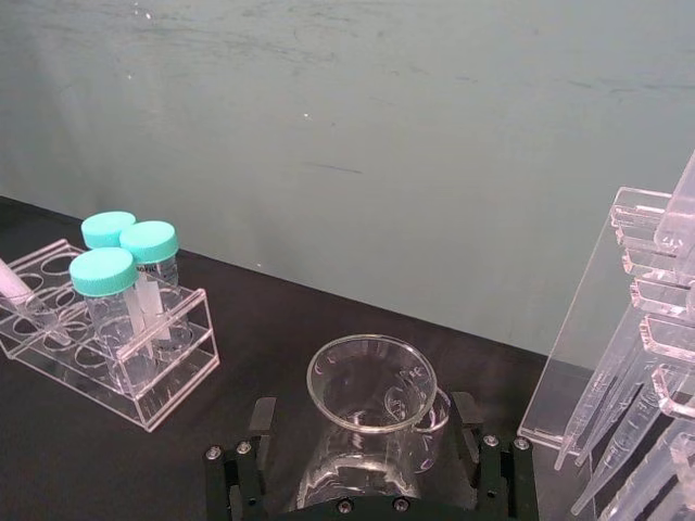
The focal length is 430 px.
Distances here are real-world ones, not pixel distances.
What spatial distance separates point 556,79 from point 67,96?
982 millimetres

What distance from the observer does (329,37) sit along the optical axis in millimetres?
651

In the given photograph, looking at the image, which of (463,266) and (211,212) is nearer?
(463,266)

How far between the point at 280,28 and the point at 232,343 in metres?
0.539

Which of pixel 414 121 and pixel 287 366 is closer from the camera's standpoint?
pixel 287 366

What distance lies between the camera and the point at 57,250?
1.151ft

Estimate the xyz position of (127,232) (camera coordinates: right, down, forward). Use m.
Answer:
(-0.140, -0.019, 0.272)

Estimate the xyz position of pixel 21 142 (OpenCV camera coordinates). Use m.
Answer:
(-0.848, -0.312, 1.107)

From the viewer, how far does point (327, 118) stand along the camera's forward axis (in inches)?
28.52

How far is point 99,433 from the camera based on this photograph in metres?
0.289

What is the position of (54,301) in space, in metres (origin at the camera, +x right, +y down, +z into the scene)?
(-0.241, 0.033, 0.351)

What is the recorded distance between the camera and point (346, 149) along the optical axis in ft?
2.428

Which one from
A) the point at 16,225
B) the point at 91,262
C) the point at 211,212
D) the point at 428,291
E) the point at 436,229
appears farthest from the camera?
the point at 211,212

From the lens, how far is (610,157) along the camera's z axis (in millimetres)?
580

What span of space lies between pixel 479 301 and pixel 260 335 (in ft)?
1.767

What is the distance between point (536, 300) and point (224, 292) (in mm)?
565

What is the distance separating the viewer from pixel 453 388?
0.331m

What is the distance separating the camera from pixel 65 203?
3.865 feet

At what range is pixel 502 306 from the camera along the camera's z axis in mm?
789

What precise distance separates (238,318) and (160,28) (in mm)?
645

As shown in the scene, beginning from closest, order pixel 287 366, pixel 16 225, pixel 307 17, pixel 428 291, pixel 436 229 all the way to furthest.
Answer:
pixel 287 366 → pixel 16 225 → pixel 307 17 → pixel 436 229 → pixel 428 291

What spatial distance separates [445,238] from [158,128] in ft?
2.064

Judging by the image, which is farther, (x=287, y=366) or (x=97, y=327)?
(x=287, y=366)
